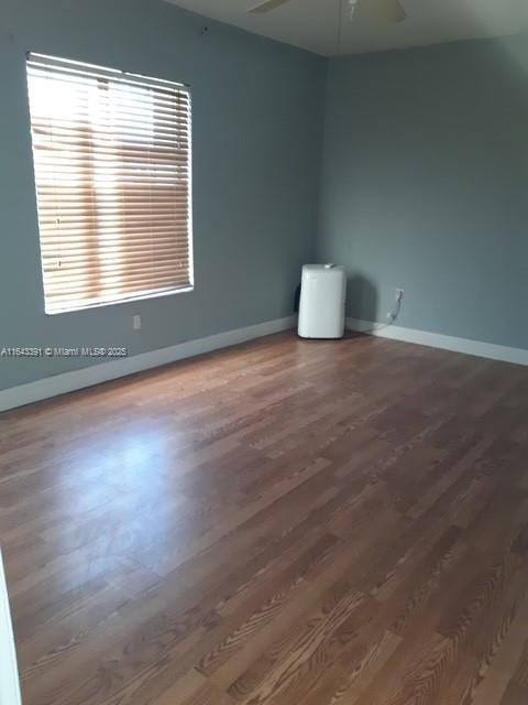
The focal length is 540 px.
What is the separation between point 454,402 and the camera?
3570mm

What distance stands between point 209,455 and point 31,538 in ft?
3.10

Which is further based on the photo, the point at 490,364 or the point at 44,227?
the point at 490,364

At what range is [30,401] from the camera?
133 inches

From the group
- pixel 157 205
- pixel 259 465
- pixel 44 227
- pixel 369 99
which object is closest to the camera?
pixel 259 465

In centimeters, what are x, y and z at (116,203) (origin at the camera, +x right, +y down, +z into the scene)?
(-99, -99, 361)

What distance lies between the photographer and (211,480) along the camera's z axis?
2.54 m

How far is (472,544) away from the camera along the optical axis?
7.00 feet

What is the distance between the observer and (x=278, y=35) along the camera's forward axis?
429 cm

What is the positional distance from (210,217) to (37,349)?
1713mm

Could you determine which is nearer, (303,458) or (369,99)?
(303,458)

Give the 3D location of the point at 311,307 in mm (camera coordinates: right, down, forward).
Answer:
(431, -401, 4883)

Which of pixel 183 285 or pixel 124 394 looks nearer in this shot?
pixel 124 394

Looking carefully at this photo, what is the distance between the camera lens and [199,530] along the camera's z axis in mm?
2174

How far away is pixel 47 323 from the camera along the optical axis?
133 inches

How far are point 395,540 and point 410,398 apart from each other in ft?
5.26

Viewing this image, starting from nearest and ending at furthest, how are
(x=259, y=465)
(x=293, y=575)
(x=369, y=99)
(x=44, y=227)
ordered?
1. (x=293, y=575)
2. (x=259, y=465)
3. (x=44, y=227)
4. (x=369, y=99)

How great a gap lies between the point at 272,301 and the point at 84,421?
2.42 metres

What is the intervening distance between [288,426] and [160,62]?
2.57 metres

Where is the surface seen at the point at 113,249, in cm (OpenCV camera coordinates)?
(-101, -69, 367)

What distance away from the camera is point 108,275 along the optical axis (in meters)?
3.68

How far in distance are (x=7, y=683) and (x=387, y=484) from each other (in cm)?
184

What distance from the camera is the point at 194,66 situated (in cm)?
387
